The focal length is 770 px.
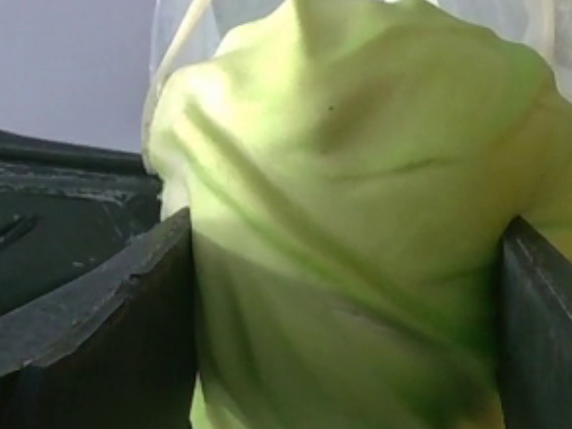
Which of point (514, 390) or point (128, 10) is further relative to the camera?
point (128, 10)

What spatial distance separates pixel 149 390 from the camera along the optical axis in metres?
0.114

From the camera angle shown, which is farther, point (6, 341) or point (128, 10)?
point (128, 10)

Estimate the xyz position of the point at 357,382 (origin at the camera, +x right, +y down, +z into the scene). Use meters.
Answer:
(0.012, 0.026, 0.124)

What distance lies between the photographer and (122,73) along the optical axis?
28.76 inches

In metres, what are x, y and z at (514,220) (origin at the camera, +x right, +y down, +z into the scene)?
(0.039, 0.001, 0.130)

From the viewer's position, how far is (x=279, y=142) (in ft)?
0.397

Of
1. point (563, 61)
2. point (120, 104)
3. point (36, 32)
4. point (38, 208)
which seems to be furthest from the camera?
point (120, 104)

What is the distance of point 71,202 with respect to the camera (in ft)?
0.594

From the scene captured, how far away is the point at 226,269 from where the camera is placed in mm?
126

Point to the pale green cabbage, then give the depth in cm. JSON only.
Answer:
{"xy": [373, 253], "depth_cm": 12.0}

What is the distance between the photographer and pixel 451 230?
0.399 feet

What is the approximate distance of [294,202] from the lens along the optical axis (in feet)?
0.395

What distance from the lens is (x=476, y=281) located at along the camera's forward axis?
0.414ft

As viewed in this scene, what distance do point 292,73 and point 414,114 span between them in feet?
0.067

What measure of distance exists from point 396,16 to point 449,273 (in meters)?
0.045

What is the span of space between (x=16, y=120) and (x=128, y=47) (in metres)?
0.117

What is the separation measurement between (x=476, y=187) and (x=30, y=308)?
0.067 meters
